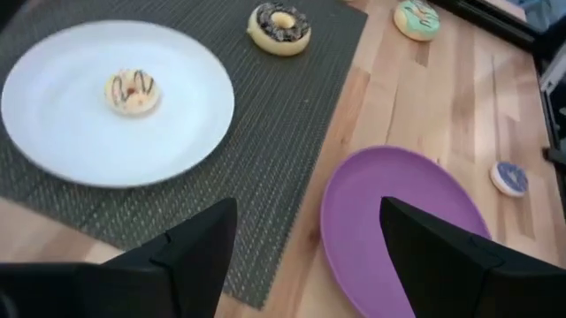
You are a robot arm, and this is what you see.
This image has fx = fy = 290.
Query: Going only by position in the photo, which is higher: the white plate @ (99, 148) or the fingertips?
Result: The white plate @ (99, 148)
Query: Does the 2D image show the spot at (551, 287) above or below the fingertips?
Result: Below
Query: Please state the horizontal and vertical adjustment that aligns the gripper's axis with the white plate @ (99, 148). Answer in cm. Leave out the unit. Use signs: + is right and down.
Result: [-17.7, 2.0]
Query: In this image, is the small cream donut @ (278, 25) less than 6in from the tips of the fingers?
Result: No
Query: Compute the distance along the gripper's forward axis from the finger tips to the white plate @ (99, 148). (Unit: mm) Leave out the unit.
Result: 147
